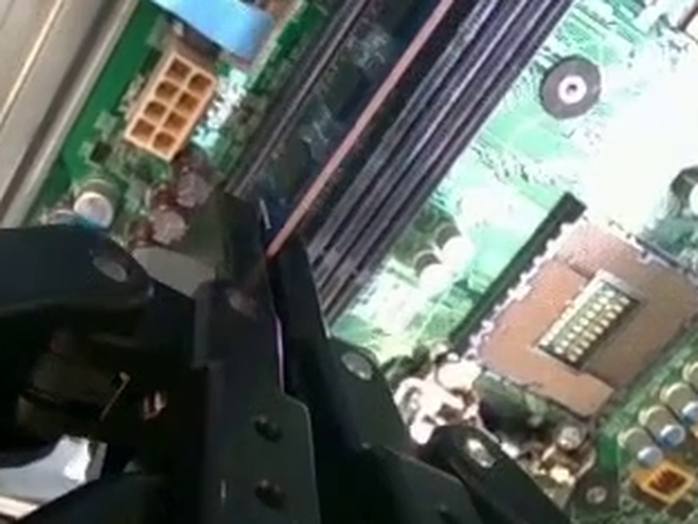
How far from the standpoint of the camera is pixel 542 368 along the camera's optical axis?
0.686 ft

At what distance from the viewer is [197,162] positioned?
0.17 m

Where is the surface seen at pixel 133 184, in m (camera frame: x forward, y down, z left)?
(0.169, -0.015, 0.042)

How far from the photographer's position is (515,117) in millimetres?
182

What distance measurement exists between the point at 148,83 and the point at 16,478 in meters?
0.12

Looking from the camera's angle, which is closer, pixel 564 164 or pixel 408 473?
pixel 408 473

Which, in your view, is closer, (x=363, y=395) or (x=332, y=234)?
(x=363, y=395)

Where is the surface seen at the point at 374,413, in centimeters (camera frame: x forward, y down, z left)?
(11.7, 2.0, -0.3)

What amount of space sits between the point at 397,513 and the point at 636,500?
6.32 inches

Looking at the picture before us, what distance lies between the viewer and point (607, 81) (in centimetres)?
18.2

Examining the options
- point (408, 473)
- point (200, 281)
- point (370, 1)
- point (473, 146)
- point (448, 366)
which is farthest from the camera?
point (448, 366)

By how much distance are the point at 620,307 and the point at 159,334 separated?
0.410 feet

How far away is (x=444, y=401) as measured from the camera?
207mm

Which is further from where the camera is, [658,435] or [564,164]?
[658,435]

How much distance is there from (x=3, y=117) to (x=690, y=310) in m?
0.15

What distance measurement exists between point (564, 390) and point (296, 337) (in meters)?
0.10

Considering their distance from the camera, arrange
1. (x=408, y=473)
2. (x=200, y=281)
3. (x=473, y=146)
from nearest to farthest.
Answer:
(x=408, y=473), (x=200, y=281), (x=473, y=146)

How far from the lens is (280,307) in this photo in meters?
0.14

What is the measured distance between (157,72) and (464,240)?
0.244 ft

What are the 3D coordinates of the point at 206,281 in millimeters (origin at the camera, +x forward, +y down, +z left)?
(126, 3, 21)

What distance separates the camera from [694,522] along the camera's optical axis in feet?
0.79

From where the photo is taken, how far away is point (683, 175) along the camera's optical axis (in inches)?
7.65

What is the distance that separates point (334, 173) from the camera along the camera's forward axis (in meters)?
0.17
